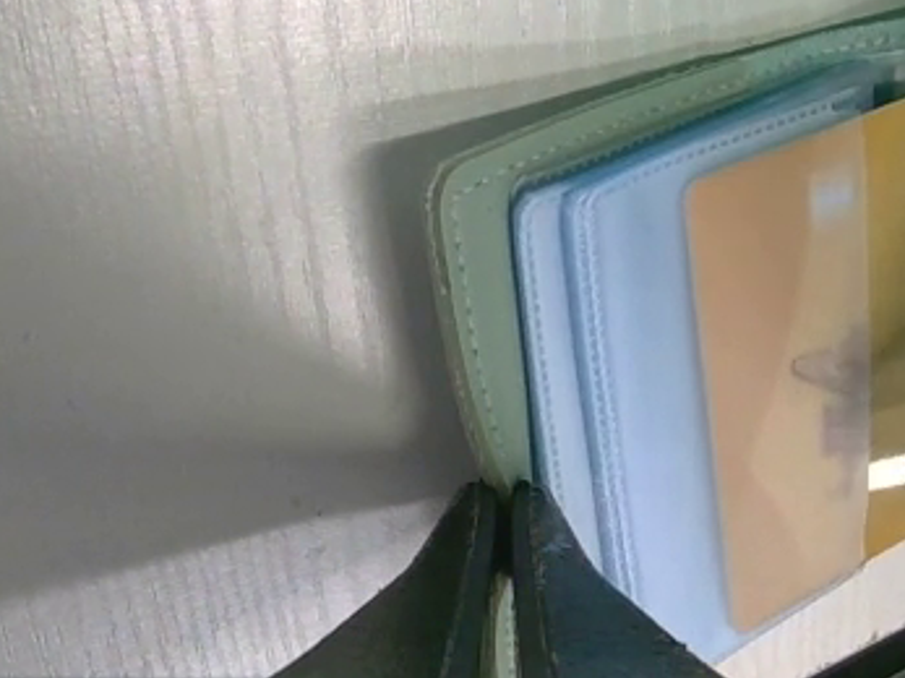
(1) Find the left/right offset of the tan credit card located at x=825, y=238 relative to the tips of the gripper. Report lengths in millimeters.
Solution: 53 to the right
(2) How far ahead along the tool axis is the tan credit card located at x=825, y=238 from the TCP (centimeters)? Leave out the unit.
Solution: 3.6
